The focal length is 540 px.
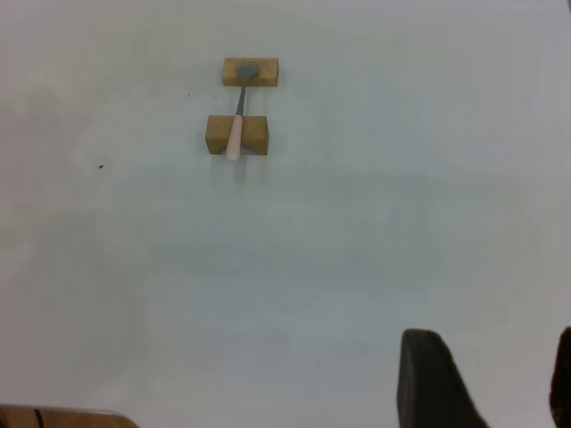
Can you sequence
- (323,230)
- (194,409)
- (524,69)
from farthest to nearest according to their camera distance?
(524,69) > (323,230) > (194,409)

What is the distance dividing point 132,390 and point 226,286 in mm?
117

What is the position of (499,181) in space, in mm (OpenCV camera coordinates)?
(217, -37, 543)

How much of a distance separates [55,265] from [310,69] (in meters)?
0.343

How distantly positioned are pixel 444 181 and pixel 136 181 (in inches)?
12.26

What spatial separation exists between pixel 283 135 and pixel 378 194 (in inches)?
4.80

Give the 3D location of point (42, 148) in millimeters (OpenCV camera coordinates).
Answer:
(-252, -74, 578)

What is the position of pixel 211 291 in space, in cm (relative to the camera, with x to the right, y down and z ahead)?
(-6.4, 6.7, 49.6)

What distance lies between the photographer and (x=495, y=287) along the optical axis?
0.489m

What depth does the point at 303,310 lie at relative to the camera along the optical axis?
484mm

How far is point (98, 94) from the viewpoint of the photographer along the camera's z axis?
612 mm

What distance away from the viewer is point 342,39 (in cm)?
64.3

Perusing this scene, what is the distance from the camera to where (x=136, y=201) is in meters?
0.546

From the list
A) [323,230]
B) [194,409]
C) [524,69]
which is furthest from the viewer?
[524,69]

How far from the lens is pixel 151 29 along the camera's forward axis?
65.8 centimetres

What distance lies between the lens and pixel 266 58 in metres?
0.623

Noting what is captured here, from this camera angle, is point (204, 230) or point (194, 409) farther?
point (204, 230)

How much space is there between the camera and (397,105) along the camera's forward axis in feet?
1.947

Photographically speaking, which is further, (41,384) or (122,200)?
(122,200)

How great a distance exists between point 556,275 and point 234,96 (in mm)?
371

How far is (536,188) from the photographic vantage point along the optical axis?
53.8cm

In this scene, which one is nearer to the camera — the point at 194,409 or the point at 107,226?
the point at 194,409

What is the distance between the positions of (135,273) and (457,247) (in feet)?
0.989
